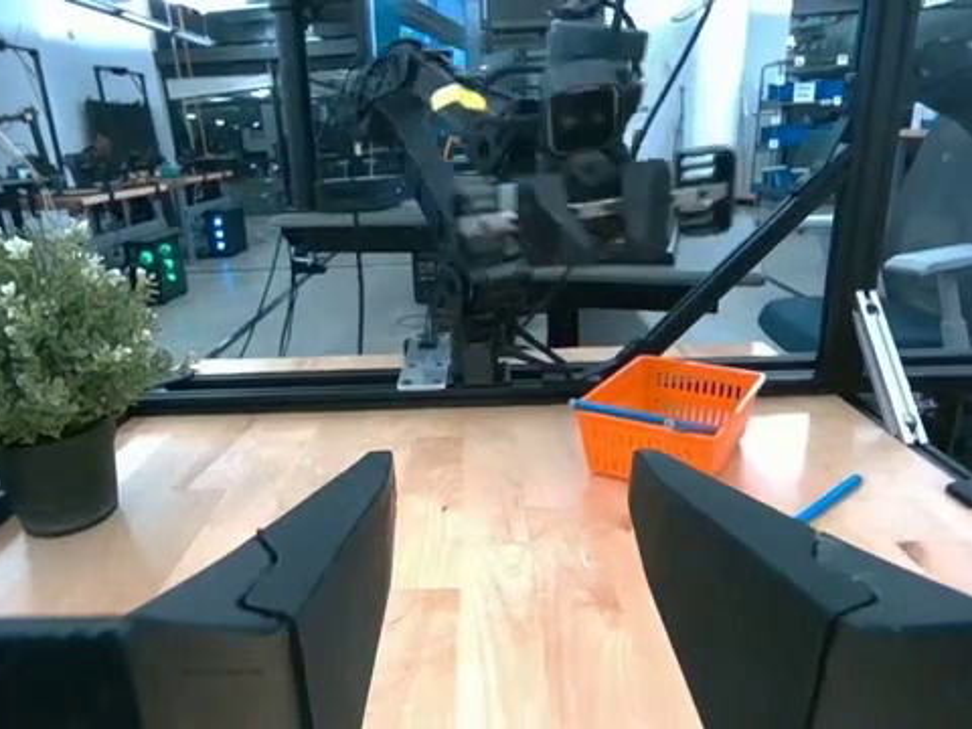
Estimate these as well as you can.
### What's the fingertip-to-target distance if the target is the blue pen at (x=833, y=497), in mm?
It's 449 millimetres.

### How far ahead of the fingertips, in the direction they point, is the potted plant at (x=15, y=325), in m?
That'd be 0.271 metres.

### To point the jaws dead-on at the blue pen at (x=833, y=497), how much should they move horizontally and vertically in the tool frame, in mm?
It's 258 millimetres right and 190 millimetres down.

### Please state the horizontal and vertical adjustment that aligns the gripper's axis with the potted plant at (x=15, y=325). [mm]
Shift 272 millimetres left and 50 millimetres down.

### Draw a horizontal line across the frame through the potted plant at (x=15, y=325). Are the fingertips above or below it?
The fingertips appear below the potted plant at (x=15, y=325) in the frame.

